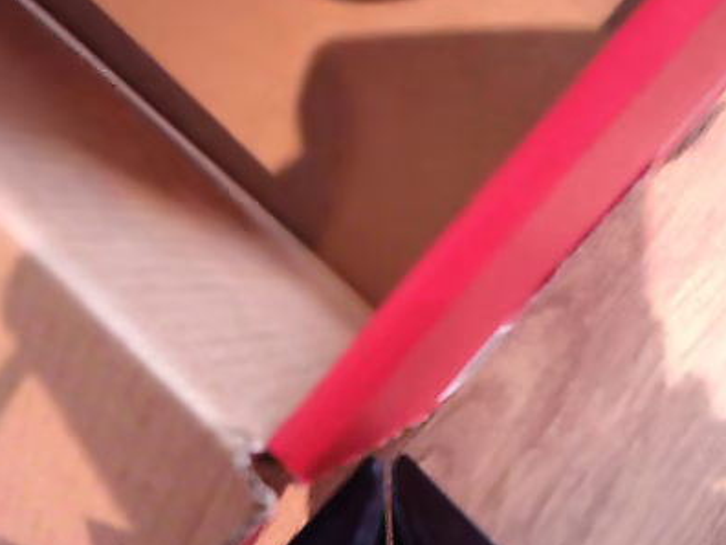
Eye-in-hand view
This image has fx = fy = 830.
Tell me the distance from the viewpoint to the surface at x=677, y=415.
The camera is 18.6 cm from the surface at x=677, y=415.
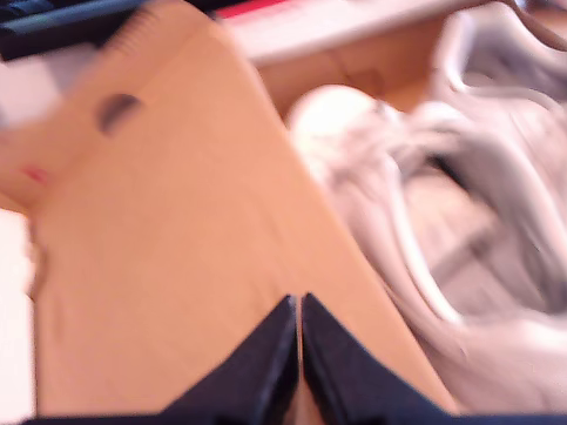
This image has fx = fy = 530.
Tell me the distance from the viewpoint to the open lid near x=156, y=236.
The camera is 29.1 cm from the open lid near x=156, y=236.
